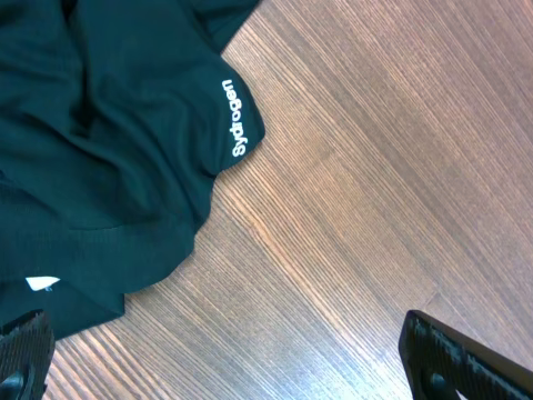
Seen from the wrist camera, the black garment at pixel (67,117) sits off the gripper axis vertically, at 1.0 inches up.
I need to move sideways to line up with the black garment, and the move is 3.5 inches left.
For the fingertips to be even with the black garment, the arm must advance 5.1 inches.
